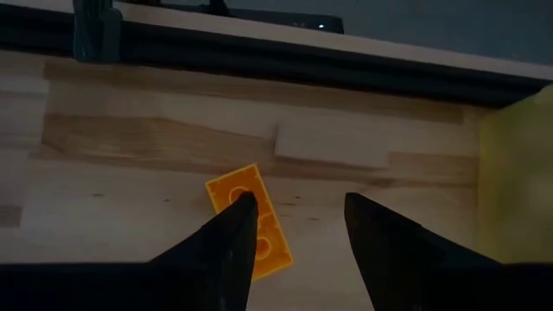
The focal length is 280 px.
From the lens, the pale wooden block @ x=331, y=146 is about 7.4 inches away.
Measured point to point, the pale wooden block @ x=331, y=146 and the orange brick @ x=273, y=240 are 2.8 inches apart.
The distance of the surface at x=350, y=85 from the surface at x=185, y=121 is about 4.6 inches.
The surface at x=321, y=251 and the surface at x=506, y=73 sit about 7.5 inches from each other.
